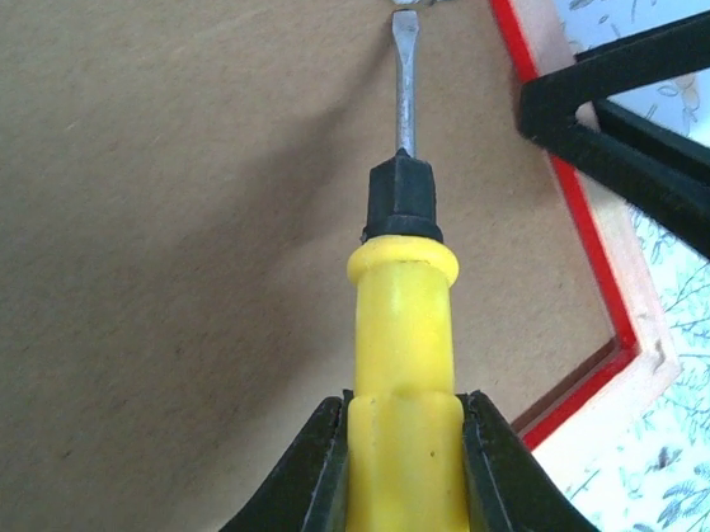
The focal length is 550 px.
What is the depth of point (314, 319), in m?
0.122
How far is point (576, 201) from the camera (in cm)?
15.8
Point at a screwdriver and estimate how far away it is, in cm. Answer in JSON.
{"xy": [404, 414], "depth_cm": 7.7}
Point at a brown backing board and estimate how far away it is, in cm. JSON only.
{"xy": [123, 99], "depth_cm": 10.5}
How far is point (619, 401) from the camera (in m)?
0.158
